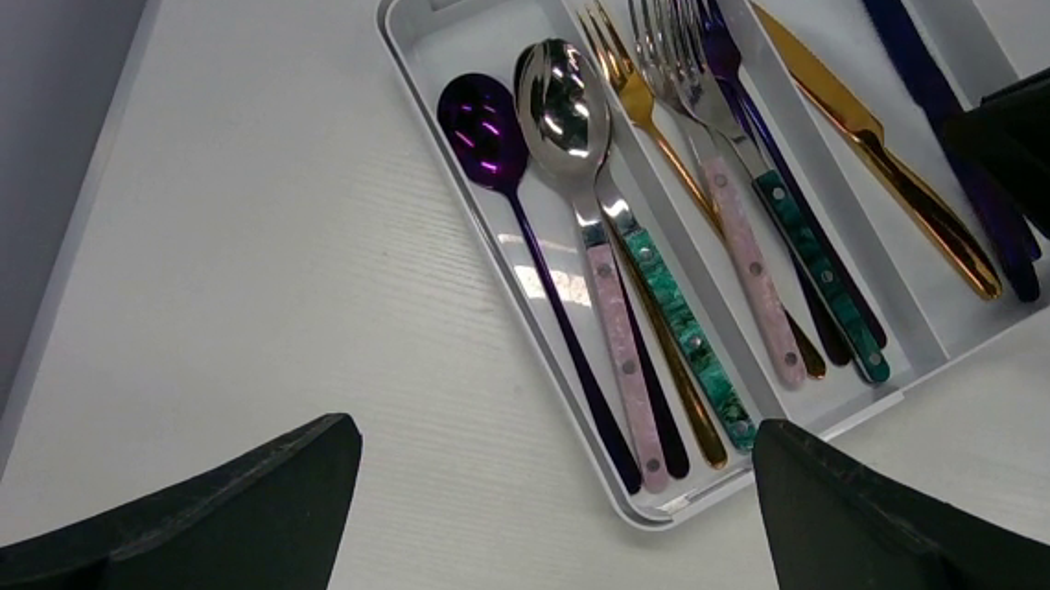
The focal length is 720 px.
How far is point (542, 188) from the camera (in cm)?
34.8
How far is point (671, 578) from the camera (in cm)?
33.3
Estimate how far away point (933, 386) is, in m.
0.35
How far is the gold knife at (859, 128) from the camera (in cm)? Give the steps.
Actual span ~ 19.3 cm
Opposite edges: (753, 3), (999, 292)
Span in pixels = sqrt((999 - 753)**2 + (292 - 3)**2) = 380 px
Depth = focal length * actual span / span in pixels = 720 * 19.3 / 380 = 36.6 cm
